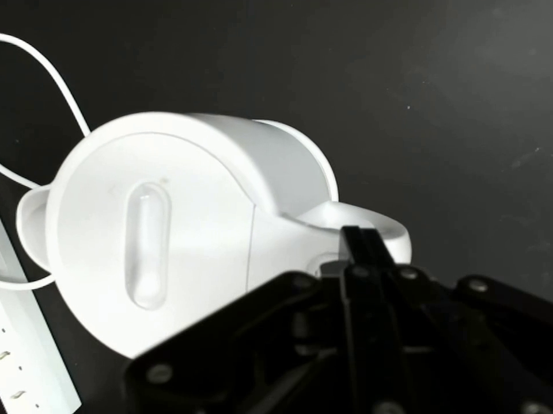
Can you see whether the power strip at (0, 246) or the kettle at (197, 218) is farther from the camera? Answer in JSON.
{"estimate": "power strip"}
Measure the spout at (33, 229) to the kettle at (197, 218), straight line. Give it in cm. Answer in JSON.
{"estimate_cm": 9.5}
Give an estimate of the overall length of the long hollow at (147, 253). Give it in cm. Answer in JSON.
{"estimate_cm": 6.0}
